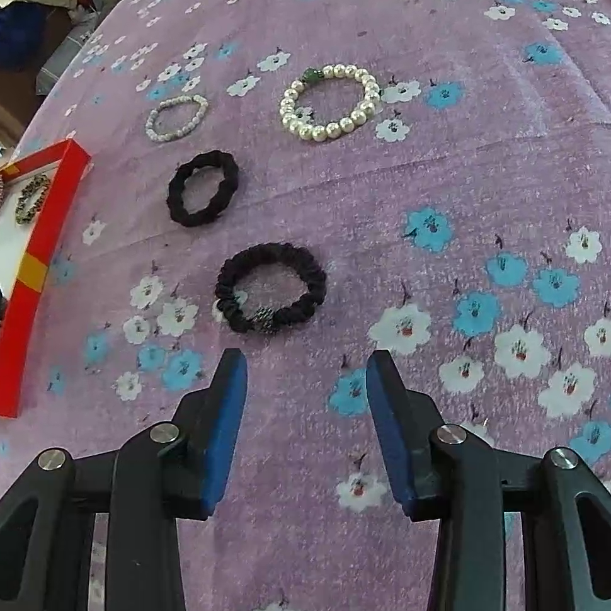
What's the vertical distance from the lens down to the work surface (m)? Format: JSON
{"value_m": 0.170}

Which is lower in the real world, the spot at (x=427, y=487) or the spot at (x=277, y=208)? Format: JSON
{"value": "spot at (x=277, y=208)"}

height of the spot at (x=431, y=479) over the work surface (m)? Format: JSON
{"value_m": 0.087}

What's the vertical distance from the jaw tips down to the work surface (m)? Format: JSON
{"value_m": 0.045}

